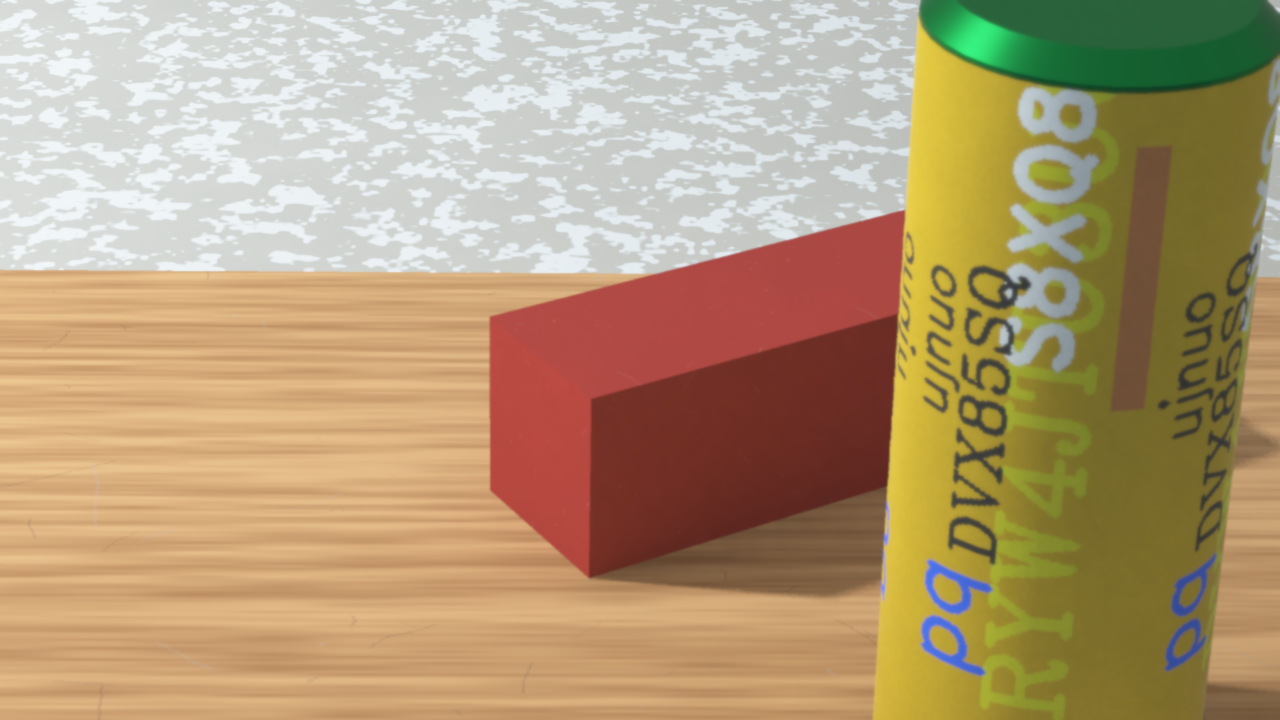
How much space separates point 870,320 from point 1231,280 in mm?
126

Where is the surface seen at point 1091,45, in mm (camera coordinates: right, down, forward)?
(63, -44, 432)

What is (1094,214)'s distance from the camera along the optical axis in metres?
0.44

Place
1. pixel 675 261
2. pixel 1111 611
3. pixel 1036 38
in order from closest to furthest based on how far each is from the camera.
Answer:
pixel 1036 38 → pixel 1111 611 → pixel 675 261

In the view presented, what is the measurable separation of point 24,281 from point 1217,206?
30.4 centimetres

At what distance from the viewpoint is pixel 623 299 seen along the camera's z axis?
0.58 metres

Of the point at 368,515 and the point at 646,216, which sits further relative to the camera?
the point at 646,216

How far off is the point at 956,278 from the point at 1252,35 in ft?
0.18

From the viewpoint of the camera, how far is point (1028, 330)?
0.45 m

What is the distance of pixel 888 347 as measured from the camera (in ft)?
1.89

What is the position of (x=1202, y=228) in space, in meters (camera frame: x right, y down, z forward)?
(0.080, -0.019, 0.444)

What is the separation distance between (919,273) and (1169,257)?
0.128 ft

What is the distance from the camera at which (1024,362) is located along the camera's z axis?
45.2cm

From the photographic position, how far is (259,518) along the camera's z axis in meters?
0.58

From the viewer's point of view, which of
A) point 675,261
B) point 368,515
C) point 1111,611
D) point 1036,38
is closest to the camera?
point 1036,38

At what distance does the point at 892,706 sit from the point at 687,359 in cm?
8.7

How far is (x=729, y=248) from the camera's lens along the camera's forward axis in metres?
0.68

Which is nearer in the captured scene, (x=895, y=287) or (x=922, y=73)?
(x=922, y=73)

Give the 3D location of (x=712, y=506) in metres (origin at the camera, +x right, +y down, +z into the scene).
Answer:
(0.013, 0.027, 0.569)

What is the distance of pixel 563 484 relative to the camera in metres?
0.56

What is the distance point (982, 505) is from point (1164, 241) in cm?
5.1

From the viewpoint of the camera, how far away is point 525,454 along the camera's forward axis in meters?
0.57
